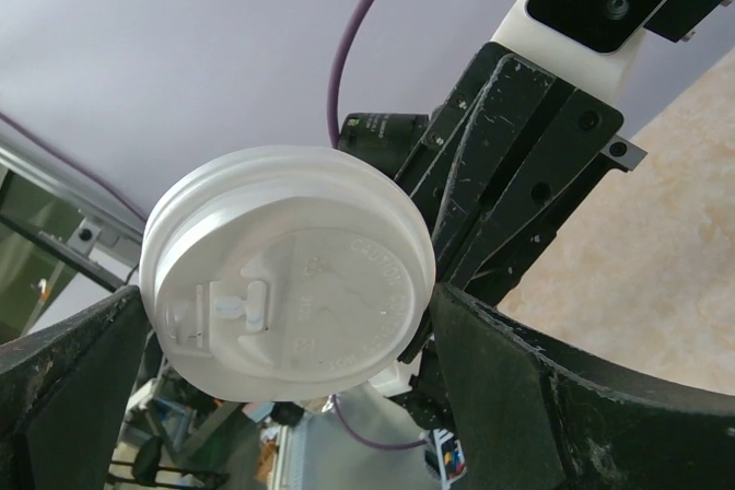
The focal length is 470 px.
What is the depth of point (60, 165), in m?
0.820
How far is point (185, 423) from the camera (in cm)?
379.0
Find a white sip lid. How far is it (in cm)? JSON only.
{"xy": [287, 252], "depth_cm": 12.1}
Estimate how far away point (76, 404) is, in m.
0.099
